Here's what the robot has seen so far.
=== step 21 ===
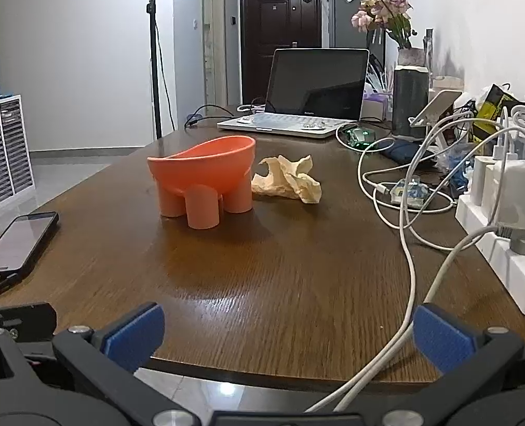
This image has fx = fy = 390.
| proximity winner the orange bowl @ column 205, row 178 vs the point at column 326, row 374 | point at column 326, row 374 |
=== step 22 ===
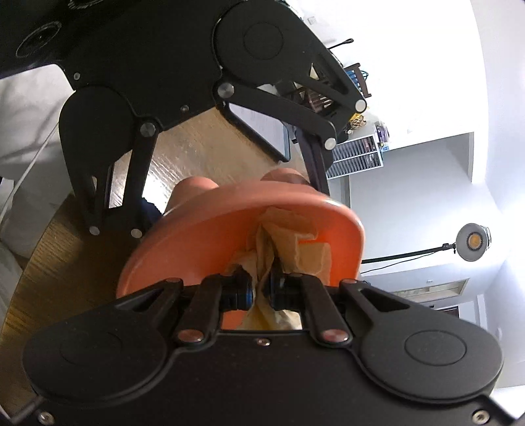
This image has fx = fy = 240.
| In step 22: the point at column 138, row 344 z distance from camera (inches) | 2.1 |
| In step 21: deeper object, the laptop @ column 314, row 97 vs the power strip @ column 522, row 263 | laptop |
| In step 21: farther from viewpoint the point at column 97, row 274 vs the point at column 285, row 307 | point at column 97, row 274 |
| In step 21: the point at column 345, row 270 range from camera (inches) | 14.2 |
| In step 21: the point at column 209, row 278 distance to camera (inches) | 14.2 |
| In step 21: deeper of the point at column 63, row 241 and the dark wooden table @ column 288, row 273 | point at column 63, row 241 |
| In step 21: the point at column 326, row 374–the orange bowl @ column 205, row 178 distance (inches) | 10.6 |
